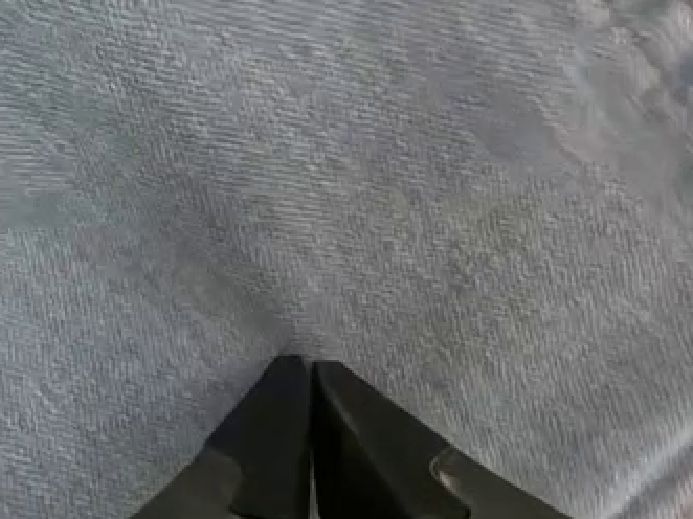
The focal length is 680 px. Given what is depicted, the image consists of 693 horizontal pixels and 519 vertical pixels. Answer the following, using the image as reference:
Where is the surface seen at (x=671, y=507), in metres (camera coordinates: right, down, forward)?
(0.057, 0.044, 0.129)

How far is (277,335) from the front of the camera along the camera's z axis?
115 millimetres

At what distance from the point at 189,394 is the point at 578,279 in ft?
0.229

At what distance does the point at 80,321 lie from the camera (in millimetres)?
108

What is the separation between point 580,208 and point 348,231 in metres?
0.040

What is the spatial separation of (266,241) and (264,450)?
45 mm

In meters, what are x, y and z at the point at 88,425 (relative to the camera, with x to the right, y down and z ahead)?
(-0.043, 0.028, 0.109)

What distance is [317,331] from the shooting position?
11.5cm

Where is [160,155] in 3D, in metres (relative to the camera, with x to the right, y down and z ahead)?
(-0.030, -0.016, 0.105)

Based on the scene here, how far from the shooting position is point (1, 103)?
0.099 m

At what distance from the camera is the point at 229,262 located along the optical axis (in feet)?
0.363

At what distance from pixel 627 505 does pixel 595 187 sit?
57mm

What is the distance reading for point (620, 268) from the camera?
124mm

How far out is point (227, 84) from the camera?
4.11 inches

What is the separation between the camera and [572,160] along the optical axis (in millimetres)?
121

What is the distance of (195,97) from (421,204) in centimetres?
4.1

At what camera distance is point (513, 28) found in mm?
116
